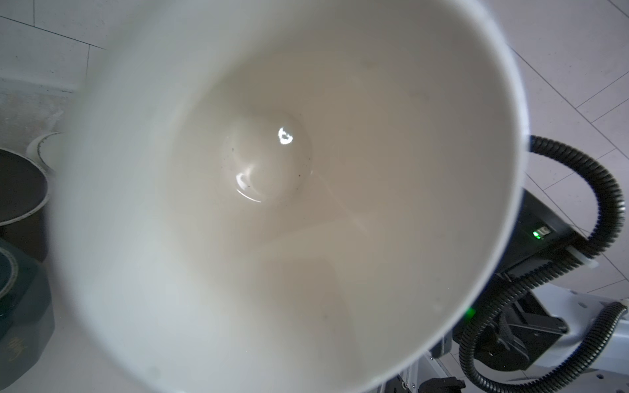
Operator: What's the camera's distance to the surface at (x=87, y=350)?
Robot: Approximately 0.199m.
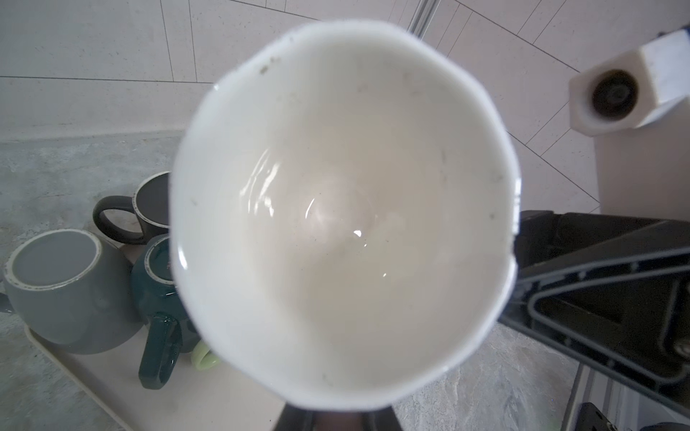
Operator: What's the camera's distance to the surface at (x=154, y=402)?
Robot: Approximately 0.230m.
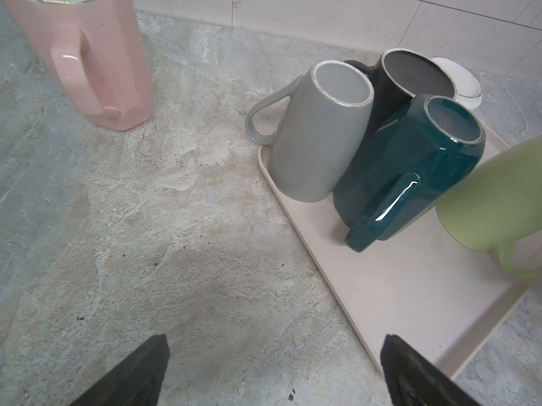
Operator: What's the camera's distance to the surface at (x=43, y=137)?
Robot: Approximately 0.231m.
